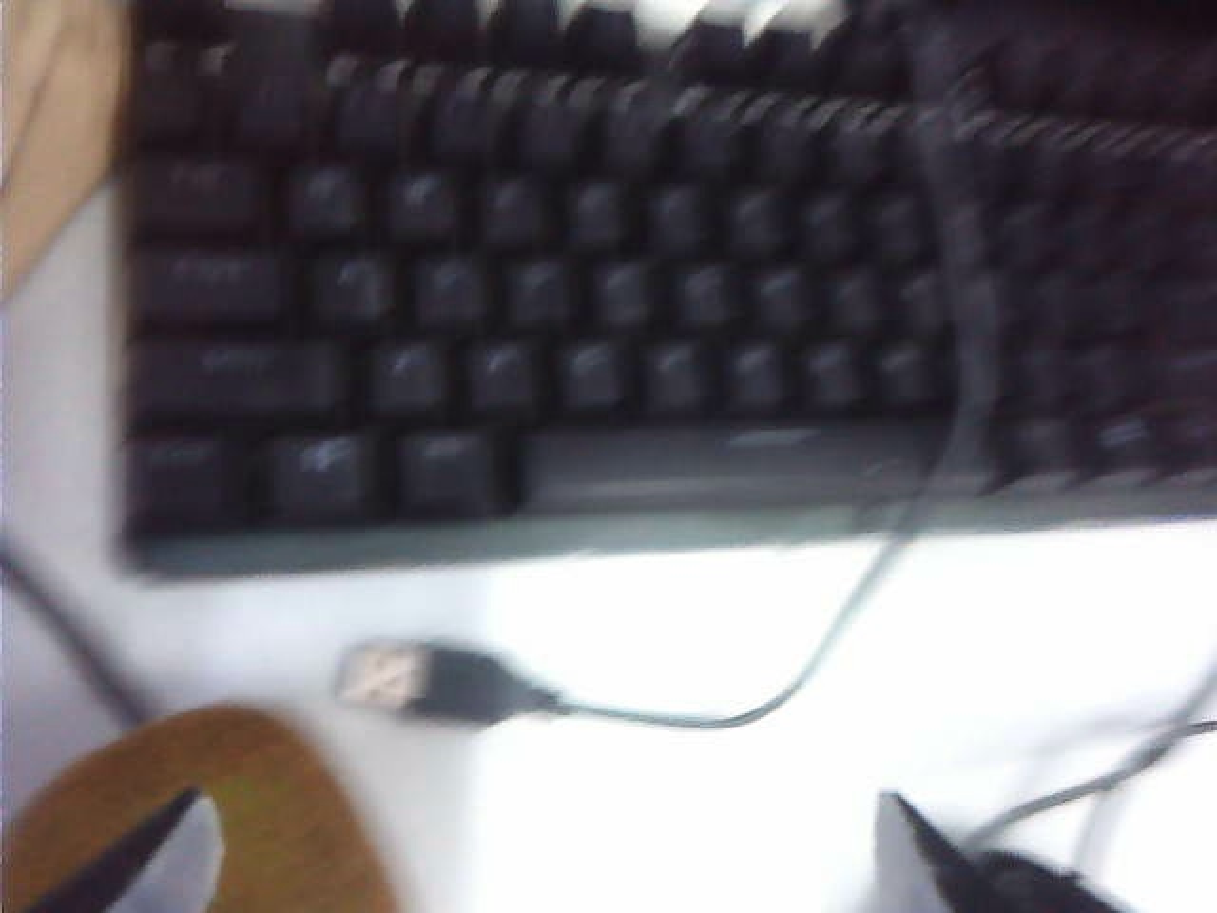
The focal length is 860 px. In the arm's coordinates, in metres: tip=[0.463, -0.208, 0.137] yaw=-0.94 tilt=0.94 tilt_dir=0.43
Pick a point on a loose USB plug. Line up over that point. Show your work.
Loose USB plug: at (423, 681)
Spot straight below the gripper: (452, 815)
Offset right in the image ≈ -0.010 m
Offset up in the image ≈ 0.026 m
Image right, in the arm's axes = (cos(yaw), sin(yaw)) = (cos(-0.94), sin(-0.94)) = (0.590, -0.808)
Image up, in the arm's axes = (-sin(yaw), cos(yaw)) = (0.808, 0.590)
Move = offset right · image right + offset up · image up = -0.010 · (0.590, -0.808) + 0.026 · (0.808, 0.590) = (0.015, 0.023) m
New position = tip + move = (0.463, -0.208) + (0.015, 0.023) = (0.478, -0.185) m
Length of the move = √(0.015² + 0.023²) = 0.027 m
Already lined up (within 0.02 m)? 0.027 ≥ 0.02, so no
